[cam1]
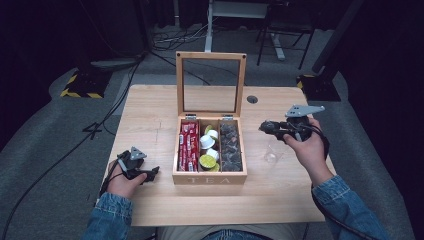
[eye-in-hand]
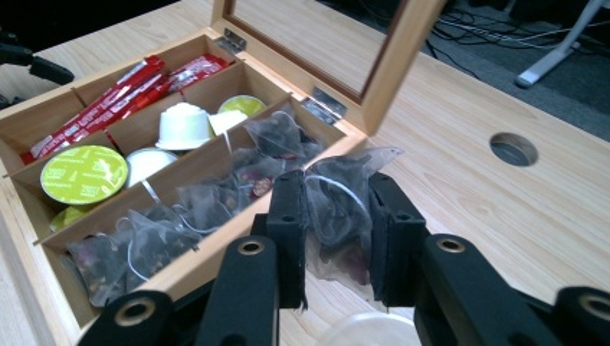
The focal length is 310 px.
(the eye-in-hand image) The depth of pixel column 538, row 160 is 32.8 cm.
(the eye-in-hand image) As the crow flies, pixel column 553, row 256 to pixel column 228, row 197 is 27.7 cm.
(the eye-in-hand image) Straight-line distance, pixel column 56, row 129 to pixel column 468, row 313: 35.2 cm.
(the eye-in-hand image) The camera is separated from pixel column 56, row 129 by 28.5 cm.
